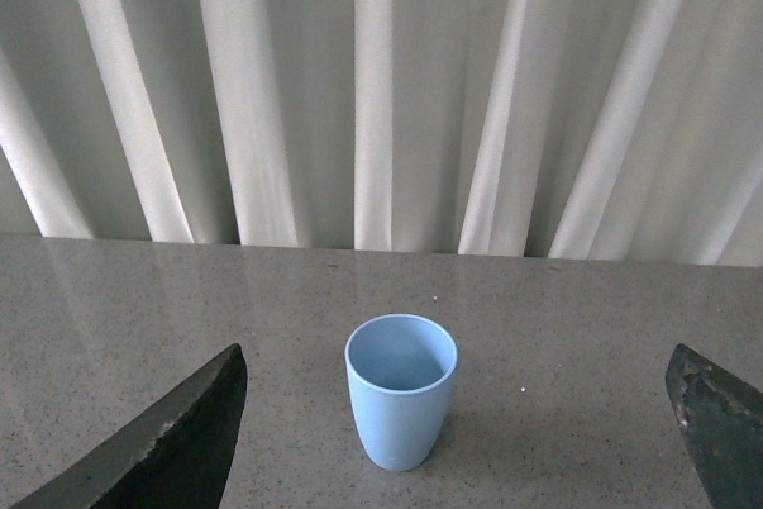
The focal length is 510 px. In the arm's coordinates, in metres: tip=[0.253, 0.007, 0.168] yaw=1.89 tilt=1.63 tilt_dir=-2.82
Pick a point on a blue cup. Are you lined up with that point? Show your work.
Blue cup: pixel (400, 356)
Going straight down, the gripper lands: below the picture
Gap right in the picture ≈ -0.006 m
Gap up in the picture ≈ 0.241 m
Picture right, in the arm's axes = (cos(yaw), sin(yaw)) = (cos(1.89), sin(1.89)) = (-0.314, 0.949)
Picture up, in the arm's axes = (-sin(yaw), cos(yaw)) = (-0.949, -0.314)
Move = gap right * picture right + gap up * picture up = -0.006 * (-0.314, 0.949) + 0.241 * (-0.949, -0.314) = (-0.227, -0.081) m
Target = tip + move = (0.253, 0.007) + (-0.227, -0.081) = (0.026, -0.074) m
Distance to move = sqrt((-0.227)^2 + (-0.081)^2) = 0.241 m
Lined up (within 0.02 m)? 0.241 >= 0.02, so no
